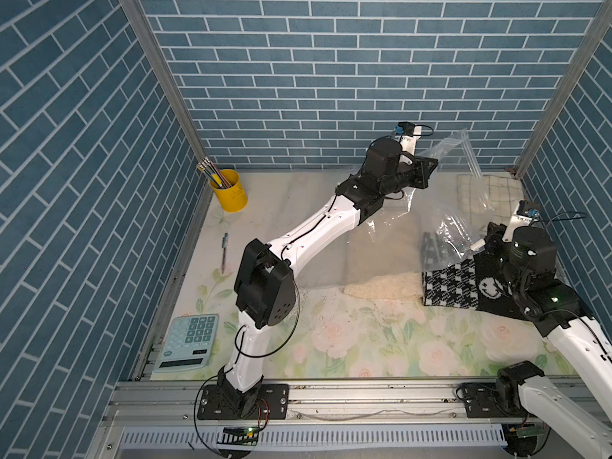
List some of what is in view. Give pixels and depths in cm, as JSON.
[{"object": "yellow pen cup", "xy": [233, 199], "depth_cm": 105.8}]
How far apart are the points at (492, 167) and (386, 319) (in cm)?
75.0
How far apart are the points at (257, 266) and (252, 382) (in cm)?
27.4
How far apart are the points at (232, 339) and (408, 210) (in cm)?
56.7
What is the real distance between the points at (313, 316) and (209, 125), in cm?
72.7
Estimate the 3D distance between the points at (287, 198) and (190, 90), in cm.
45.0
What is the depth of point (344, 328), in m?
0.861
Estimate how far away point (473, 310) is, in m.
0.874
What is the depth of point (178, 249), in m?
1.058
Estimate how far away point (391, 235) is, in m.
0.868
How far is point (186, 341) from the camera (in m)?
0.820
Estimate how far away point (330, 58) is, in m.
0.927
